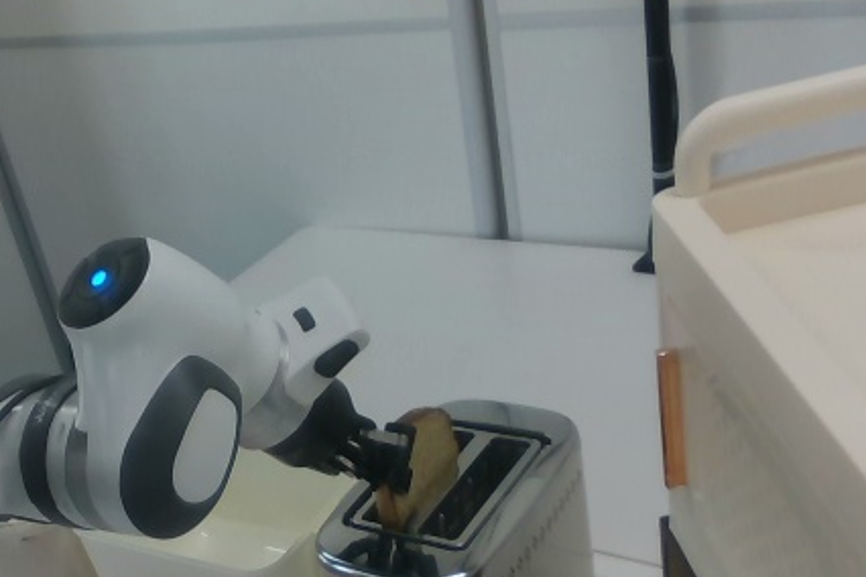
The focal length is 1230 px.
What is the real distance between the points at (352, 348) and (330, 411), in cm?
6.1
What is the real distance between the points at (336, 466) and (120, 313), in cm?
28.7
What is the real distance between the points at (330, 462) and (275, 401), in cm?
14.2
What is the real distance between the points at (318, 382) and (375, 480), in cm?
18.4
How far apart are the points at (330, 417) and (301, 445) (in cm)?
2.8
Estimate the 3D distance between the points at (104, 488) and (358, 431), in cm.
23.4
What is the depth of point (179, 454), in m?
0.728
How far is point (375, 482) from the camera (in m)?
0.994
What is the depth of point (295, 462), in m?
0.891
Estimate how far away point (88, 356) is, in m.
0.733
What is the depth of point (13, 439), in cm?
78.2
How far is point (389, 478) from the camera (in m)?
0.976
